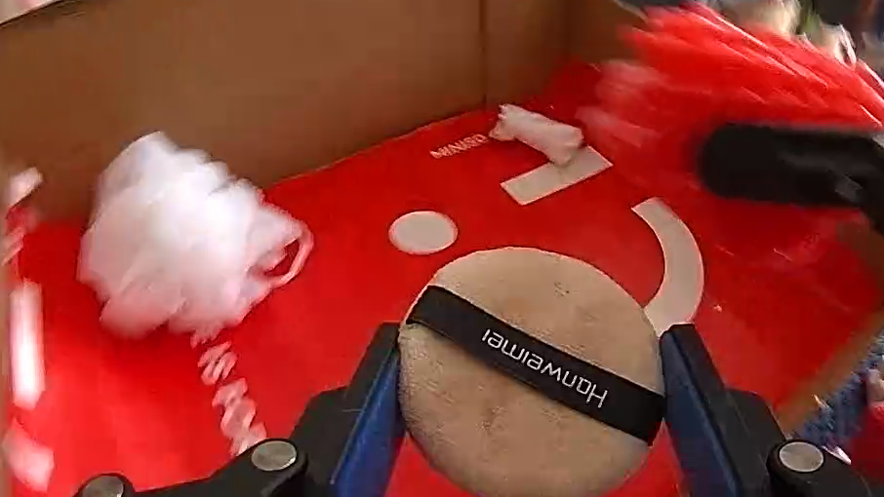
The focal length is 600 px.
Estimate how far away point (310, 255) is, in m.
0.275
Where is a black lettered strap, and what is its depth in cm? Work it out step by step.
Position in the image: (528, 373)
Edges: (415, 304), (661, 423)
Span in the image = √((661 − 415)² + (423 − 304)²) = 273 px
Actual span ≈ 5.2 cm
Distance = focal length × actual span / span in the image = 600 × 5.2 / 273 = 11.4 cm
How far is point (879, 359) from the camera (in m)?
0.249
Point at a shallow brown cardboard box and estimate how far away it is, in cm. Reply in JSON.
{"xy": [305, 72], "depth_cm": 28.7}
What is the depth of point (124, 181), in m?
0.213
